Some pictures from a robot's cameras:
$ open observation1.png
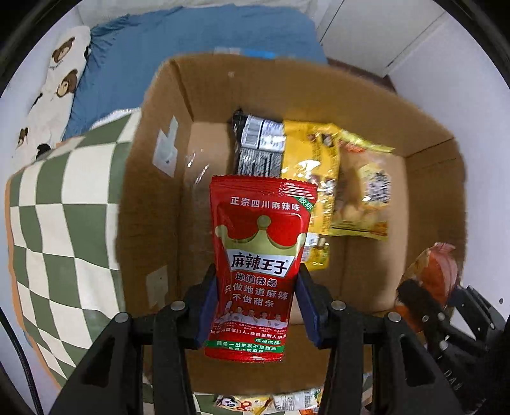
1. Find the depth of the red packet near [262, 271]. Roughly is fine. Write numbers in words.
Ten centimetres.
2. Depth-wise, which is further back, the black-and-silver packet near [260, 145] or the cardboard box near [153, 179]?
The black-and-silver packet.
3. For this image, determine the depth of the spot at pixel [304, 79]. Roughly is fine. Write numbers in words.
Thirteen centimetres.
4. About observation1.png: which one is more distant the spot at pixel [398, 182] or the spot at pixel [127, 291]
The spot at pixel [398, 182].
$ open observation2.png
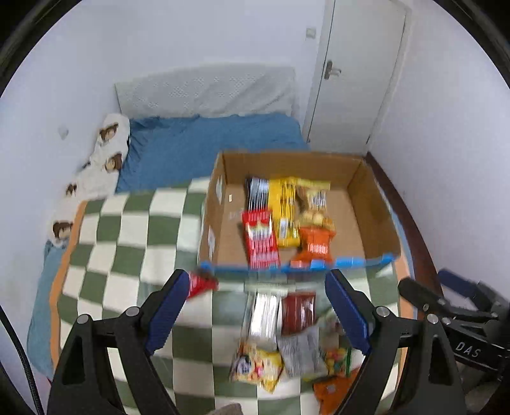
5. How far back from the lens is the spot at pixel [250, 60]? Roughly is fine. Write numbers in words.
One hundred eleven centimetres.
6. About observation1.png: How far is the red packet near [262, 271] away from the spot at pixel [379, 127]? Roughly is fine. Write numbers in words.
Twenty centimetres.
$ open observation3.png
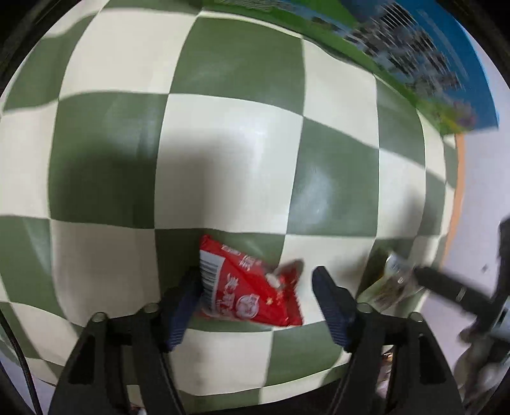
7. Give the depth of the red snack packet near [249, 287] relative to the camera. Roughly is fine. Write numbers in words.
Ten centimetres.
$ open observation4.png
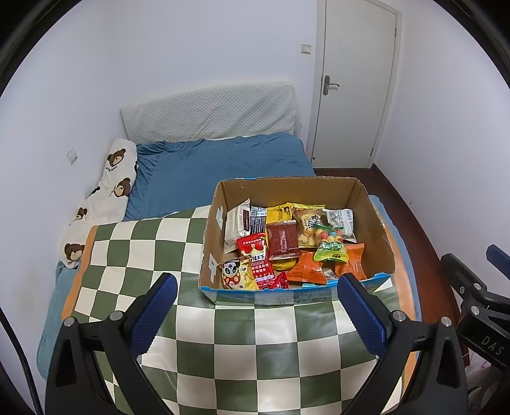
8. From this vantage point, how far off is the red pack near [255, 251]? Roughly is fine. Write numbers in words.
Thirty-seven centimetres.
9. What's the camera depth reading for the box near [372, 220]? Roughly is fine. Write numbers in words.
Thirty-five centimetres.
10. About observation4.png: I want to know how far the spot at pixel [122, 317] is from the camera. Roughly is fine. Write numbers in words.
Six centimetres.
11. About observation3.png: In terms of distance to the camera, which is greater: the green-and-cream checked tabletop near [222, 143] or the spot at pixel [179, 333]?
The green-and-cream checked tabletop near [222, 143].
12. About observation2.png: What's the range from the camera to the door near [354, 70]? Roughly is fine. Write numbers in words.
One hundred sixteen centimetres.
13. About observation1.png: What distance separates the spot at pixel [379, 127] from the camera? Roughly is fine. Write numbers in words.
Seventeen centimetres.
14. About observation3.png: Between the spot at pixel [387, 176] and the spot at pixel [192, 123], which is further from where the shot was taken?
The spot at pixel [387, 176].
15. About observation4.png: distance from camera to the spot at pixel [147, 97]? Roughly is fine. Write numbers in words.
One hundred sixteen centimetres.
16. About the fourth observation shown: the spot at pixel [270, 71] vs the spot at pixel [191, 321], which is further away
The spot at pixel [270, 71].
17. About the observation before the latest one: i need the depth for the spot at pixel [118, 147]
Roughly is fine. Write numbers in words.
Eight centimetres.
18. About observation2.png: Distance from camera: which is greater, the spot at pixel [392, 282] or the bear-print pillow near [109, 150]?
The bear-print pillow near [109, 150].
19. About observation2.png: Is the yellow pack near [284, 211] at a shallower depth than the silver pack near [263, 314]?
Nope.
